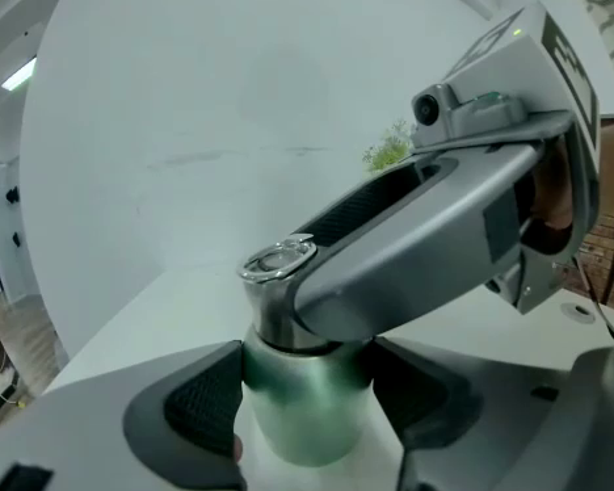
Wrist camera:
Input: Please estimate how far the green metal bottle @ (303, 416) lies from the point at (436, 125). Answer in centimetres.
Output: 18.3 cm
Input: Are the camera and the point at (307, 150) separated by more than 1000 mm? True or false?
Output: false
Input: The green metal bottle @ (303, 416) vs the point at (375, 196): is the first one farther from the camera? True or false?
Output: false
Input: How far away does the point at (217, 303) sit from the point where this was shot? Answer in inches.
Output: 12.7 in
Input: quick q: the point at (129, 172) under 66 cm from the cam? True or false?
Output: true
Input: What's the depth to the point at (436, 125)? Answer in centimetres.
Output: 9.5 cm
